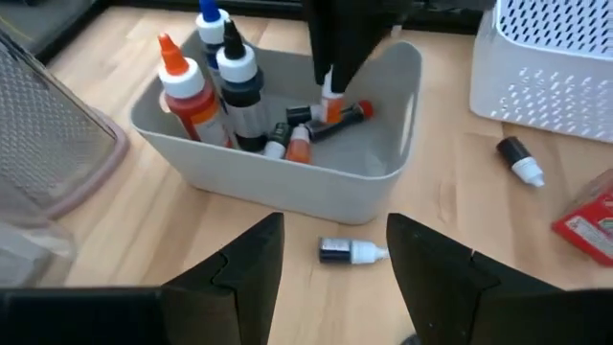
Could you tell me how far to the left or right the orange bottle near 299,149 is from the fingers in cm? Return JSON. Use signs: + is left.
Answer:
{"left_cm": 2}
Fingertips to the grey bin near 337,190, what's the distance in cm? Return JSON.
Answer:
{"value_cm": 9}
